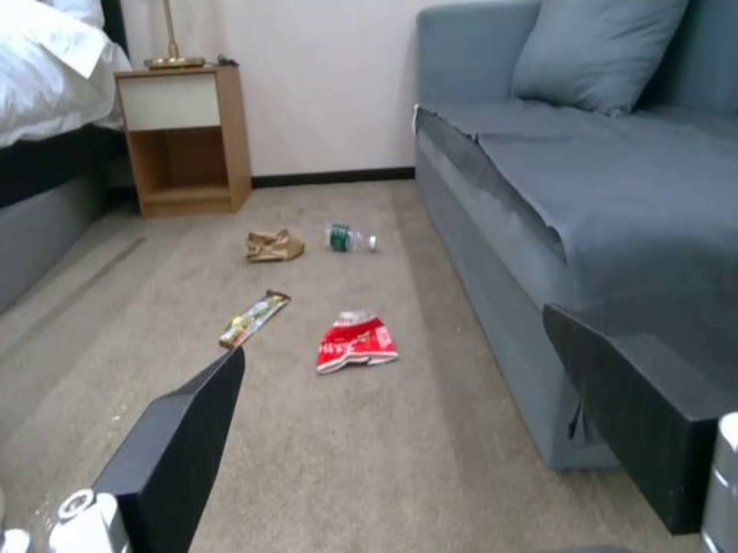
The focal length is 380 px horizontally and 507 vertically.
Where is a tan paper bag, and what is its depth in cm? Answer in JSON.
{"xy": [274, 246], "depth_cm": 116.3}
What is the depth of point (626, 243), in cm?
39.6
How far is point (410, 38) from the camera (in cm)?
168.7
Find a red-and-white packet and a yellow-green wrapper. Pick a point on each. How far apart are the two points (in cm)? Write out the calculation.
Red-and-white packet: at (357, 343), depth ≈ 77.5 cm
Yellow-green wrapper: at (255, 317), depth ≈ 90.0 cm
Gap in the image plane ≈ 24.7 cm
Depth gap = 90.0 - 77.5 = 12.5 cm
Straight-line distance = sqrt(gap in the image plane^2 + depth gap^2) = sqrt(24.7^2 + 12.5^2) = 27.7 cm
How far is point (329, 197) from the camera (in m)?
1.685
